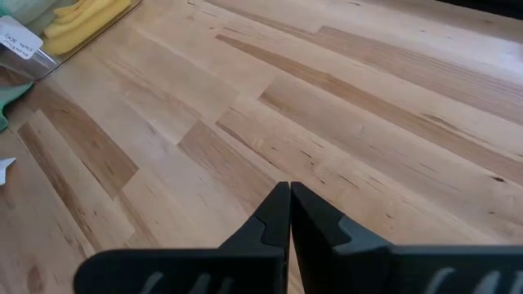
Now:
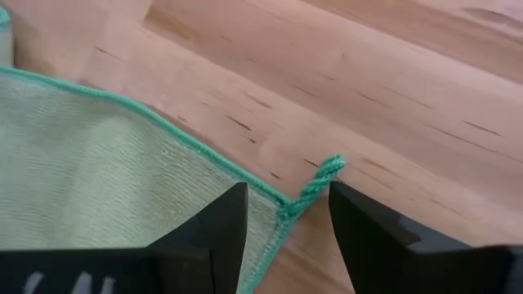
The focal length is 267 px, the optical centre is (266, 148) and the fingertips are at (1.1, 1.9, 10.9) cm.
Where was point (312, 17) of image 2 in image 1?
[349, 107]
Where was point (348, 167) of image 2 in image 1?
[362, 180]
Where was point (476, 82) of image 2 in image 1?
[426, 146]
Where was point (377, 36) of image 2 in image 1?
[380, 120]
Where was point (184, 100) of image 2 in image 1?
[276, 139]
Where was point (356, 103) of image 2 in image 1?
[368, 150]
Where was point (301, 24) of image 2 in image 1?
[343, 110]
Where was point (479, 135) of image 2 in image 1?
[426, 170]
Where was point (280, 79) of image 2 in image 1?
[330, 135]
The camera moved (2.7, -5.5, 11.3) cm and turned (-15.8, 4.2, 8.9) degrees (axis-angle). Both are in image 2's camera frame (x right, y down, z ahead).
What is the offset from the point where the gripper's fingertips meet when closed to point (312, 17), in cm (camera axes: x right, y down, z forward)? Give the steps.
In image 1: (349, 107)
Lens distortion: small
With the camera's turn undone = (349, 107) rotated by (15.8, -4.2, -8.9) degrees = (321, 16)
Parallax in x = 321 - 312 = 9 px, too small to triangulate
Depth ~ 12.5 cm
Right of the camera = (x - centre x) * depth / focal length = (312 - 266) * 12.5 / 267 = 2.2 cm
Down from the camera = (y - centre y) * depth / focal length = (17 - 148) * 12.5 / 267 = -6.1 cm
From the fingertips = (right, down, depth) - fingertips = (2.2, -6.1, 12.5) - (1.1, 1.9, 10.9) = (1.1, -8.0, 1.6) cm
Between the fingers? no
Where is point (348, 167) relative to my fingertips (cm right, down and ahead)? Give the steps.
In image 1: (362, 180)
Lens distortion: small
With the camera's turn undone = (362, 180) rotated by (15.8, -4.2, -8.9) degrees = (339, 93)
Parallax in y = 93 - 167 = -74 px
Pixels from centre = 93 - 148 = -55 px
Depth = (focal length * move down - pixels from centre * move ahead) / parallax = (267 * (-5.5) - (-55) * 11.3) / (-74) = (-1468.5 - (-621.5)) / (-74) = -847 / (-74) = 11.4 cm
Right of the camera = (x - centre x) * depth / focal length = (348 - 266) * 11.4 / 267 = 3.5 cm
Down from the camera = (y - centre y) * depth / focal length = (167 - 148) * 11.4 / 267 = 0.8 cm
From the fingertips = (right, down, depth) - fingertips = (3.5, 0.8, 11.4) - (1.1, 1.9, 10.9) = (2.4, -1.1, 0.5) cm
Between the fingers? maybe
